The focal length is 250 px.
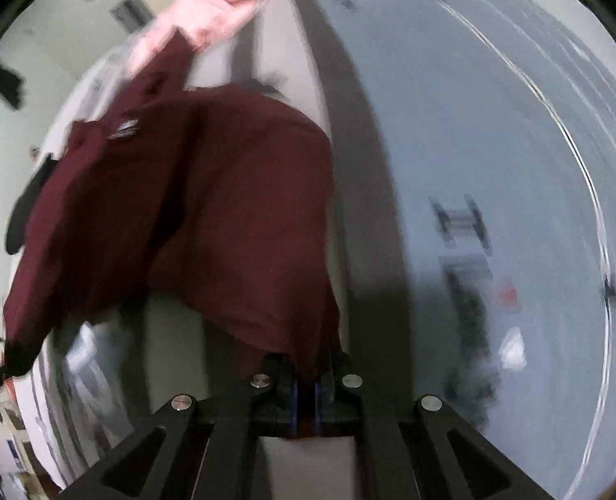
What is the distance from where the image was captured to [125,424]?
15.0cm

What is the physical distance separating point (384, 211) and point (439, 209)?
0.04 metres

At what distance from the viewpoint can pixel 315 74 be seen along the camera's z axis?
0.20 meters

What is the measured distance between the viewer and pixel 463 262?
140 mm

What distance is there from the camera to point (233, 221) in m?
0.13

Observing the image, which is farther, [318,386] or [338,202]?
[338,202]

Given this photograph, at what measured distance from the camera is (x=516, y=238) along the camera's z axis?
5.33 inches

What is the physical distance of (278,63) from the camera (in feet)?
0.72

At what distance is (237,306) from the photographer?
0.12 metres

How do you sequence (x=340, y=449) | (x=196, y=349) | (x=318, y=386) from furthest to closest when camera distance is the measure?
1. (x=196, y=349)
2. (x=340, y=449)
3. (x=318, y=386)

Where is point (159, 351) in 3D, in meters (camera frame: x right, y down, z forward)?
(-0.115, 0.077, 0.161)

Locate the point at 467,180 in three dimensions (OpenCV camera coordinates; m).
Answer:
(0.114, -0.052, 0.153)

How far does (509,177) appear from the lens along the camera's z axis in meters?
0.15

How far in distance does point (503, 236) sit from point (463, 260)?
0.133ft

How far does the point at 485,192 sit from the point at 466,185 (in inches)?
0.64

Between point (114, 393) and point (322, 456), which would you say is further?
point (114, 393)

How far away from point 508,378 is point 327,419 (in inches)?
5.60

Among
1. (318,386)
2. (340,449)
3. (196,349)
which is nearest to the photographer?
(318,386)

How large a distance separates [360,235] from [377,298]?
0.133 ft

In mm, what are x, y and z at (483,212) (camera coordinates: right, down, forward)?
(122, -28, 145)

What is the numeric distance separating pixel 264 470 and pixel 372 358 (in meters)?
0.11

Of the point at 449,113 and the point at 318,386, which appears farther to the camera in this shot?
the point at 449,113

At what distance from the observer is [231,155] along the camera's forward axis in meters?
0.14
